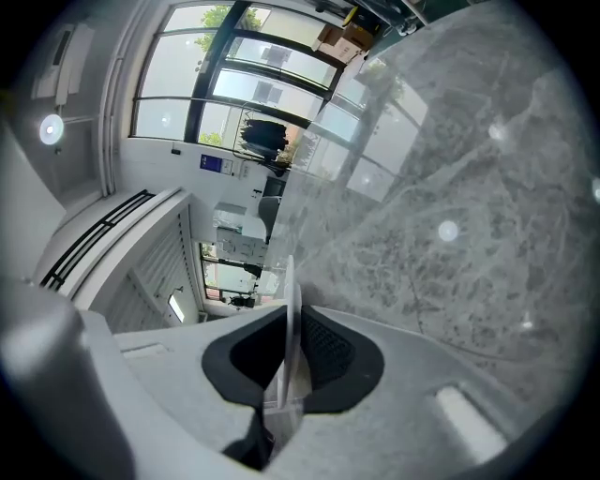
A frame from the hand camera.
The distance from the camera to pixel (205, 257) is 405.3 centimetres.
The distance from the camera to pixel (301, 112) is 230.3 centimetres.
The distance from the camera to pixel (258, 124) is 194.9 centimetres.
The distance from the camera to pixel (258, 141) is 211.5 centimetres.
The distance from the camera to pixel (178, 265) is 316.1 centimetres.
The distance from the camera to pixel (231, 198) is 288.0 centimetres.
